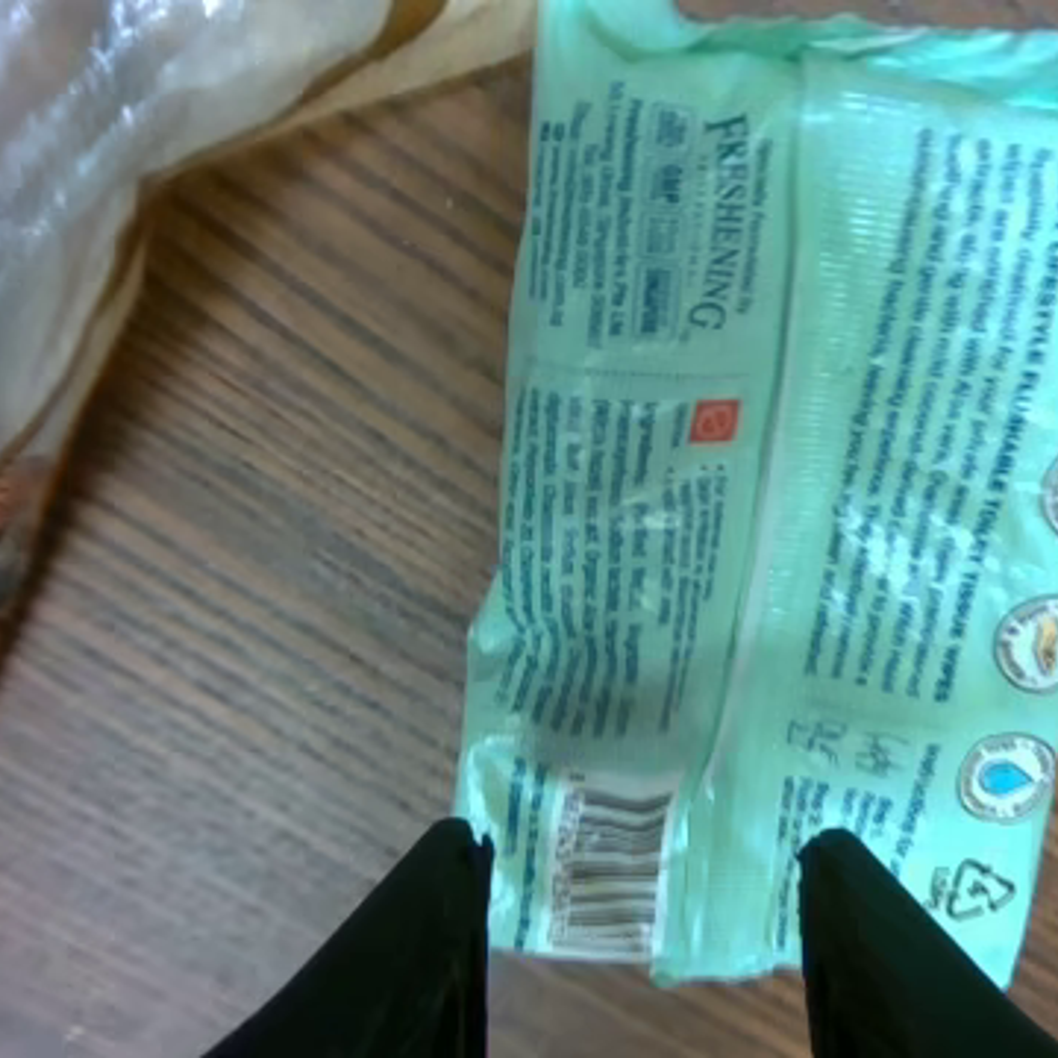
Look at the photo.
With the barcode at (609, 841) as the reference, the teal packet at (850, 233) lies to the right in the picture.
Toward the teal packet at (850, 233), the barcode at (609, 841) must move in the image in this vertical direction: up.
